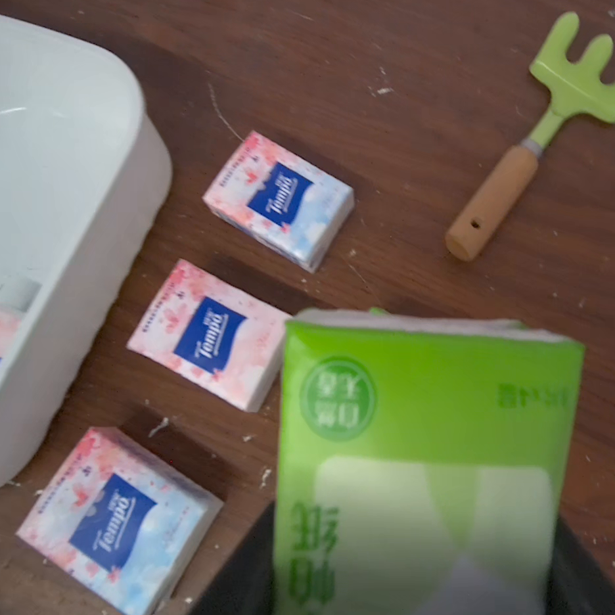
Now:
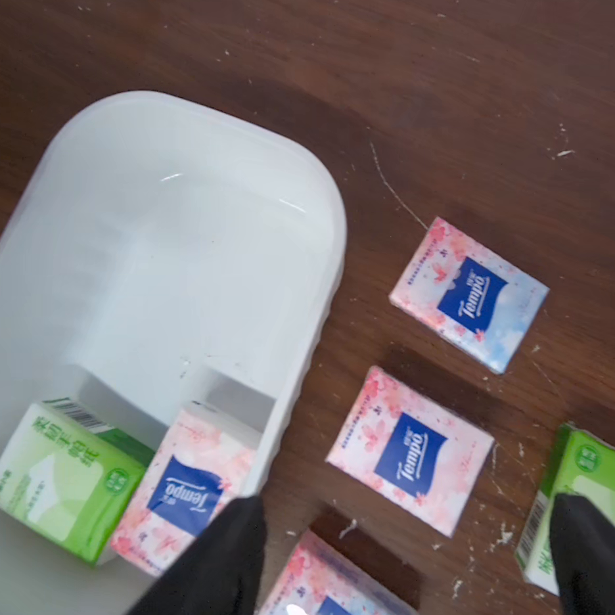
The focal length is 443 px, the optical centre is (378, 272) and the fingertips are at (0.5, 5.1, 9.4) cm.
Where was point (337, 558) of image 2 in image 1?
[136, 447]
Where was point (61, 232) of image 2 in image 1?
out of view
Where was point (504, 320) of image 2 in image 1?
[308, 214]
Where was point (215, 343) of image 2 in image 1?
[31, 256]
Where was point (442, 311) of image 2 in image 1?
[251, 207]
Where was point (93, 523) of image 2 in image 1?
out of view
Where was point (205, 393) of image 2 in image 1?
[20, 302]
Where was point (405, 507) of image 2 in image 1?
[202, 385]
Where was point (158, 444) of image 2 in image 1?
out of view
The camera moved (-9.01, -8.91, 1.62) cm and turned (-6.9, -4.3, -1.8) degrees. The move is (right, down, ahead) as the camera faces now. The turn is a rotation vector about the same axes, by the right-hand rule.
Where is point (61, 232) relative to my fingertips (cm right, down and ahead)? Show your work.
In image 1: out of view, so can't triangulate
Depth by eye ≈ 25.5 cm
Right of the camera ≈ -18.4 cm
Down from the camera ≈ -2.1 cm
Offset = (right, down, depth) - fingertips = (-18.4, -2.1, 25.5) - (0.5, 5.1, 9.4) = (-18.9, -7.2, 16.1) cm
Would the fingertips close on that exact spot? no
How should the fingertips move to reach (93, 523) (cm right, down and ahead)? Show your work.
In image 1: out of view, so can't triangulate
Depth by eye ≈ 22.5 cm
Right of the camera ≈ -14.6 cm
Down from the camera ≈ 12.0 cm
Offset = (right, down, depth) - fingertips = (-14.6, 12.0, 22.5) - (0.5, 5.1, 9.4) = (-15.1, 6.9, 13.1) cm
Would the fingertips close on that exact spot? no
